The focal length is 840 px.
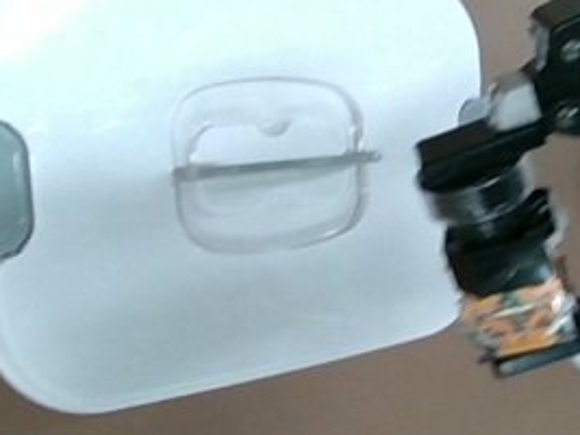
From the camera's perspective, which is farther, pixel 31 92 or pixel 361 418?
pixel 361 418

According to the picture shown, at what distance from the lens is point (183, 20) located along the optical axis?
45.0 centimetres

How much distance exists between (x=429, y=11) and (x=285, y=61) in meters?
0.114

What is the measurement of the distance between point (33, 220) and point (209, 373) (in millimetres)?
128

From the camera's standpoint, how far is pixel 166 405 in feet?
2.029

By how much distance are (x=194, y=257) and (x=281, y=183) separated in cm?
6.7

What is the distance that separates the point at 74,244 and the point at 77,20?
111 millimetres

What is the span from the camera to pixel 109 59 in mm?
430

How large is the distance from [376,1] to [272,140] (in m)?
0.114

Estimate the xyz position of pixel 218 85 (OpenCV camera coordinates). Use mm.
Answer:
(-39, -72, 461)

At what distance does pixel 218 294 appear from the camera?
0.467 meters

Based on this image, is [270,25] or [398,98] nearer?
[270,25]

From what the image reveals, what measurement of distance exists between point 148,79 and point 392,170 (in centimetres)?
16.5

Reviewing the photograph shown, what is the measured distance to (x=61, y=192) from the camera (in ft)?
1.379

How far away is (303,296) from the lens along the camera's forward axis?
1.626 ft

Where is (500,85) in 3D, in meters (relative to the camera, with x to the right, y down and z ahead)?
(0.064, -0.040, 0.251)

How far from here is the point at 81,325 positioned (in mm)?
429

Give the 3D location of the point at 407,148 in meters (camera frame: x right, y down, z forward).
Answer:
(0.074, -0.043, 0.528)

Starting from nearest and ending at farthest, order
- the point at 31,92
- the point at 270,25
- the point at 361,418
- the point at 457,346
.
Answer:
1. the point at 31,92
2. the point at 270,25
3. the point at 361,418
4. the point at 457,346

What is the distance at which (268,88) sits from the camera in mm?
477

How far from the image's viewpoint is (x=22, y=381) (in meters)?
0.419

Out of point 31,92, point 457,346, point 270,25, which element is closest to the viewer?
point 31,92

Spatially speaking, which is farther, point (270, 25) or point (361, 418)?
point (361, 418)
